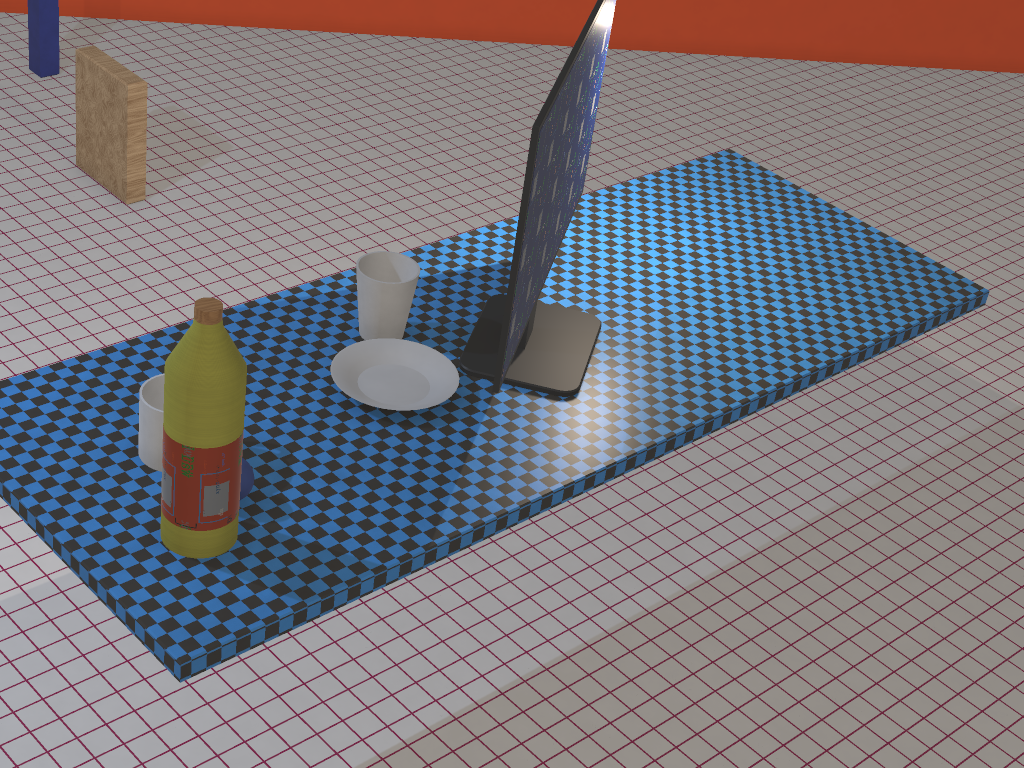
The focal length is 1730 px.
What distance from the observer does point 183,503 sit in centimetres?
191.8

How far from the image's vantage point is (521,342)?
2.397 m

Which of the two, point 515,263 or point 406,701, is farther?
point 406,701

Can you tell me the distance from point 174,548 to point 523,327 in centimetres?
54.7

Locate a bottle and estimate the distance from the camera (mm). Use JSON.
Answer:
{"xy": [203, 437], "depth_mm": 1867}

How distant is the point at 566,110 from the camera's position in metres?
2.148

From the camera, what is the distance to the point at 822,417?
3.493 meters

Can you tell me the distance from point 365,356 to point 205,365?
0.517 m

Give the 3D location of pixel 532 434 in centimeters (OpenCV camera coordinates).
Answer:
(2.7, 6.6, 225.1)

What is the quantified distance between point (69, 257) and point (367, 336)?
1.455 meters

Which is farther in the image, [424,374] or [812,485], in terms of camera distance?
[812,485]

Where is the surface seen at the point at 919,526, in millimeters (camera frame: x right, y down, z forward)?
(761, 266, 3225)

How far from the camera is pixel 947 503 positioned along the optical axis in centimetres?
330.0

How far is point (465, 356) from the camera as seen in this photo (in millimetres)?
2367

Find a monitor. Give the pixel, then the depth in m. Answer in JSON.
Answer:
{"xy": [540, 235], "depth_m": 2.182}

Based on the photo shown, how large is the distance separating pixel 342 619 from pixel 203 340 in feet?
3.499

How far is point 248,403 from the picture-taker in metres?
2.224

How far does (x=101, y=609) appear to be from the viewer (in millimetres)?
2747

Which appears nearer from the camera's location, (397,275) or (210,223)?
(397,275)
